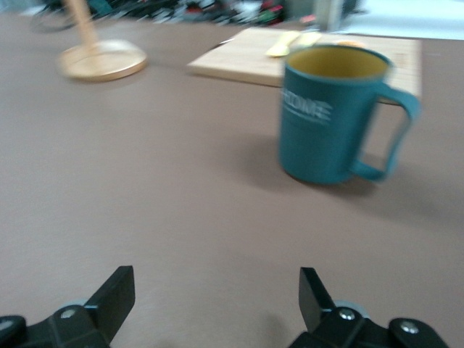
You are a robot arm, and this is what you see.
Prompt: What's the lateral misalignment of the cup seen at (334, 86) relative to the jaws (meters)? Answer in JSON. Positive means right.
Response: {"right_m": 0.08}

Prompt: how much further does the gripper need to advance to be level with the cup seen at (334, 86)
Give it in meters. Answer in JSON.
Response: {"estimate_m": 0.03}

